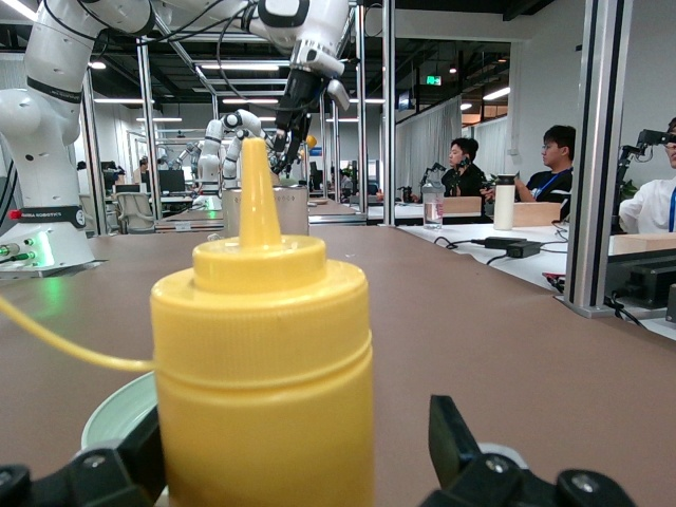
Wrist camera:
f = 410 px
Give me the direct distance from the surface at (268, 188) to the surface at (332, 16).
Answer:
About 798 mm.
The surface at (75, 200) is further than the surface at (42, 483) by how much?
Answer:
About 852 mm.
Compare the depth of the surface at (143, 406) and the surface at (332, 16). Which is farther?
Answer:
The surface at (332, 16).
